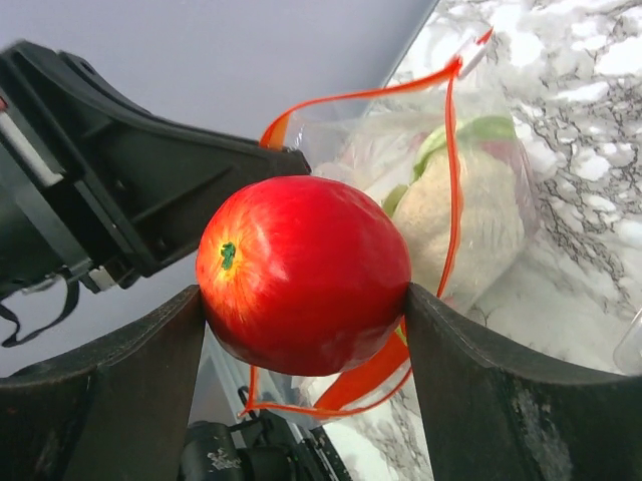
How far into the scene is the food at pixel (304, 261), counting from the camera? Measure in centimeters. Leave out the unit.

11.6

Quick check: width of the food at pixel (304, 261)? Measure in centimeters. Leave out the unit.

7.1

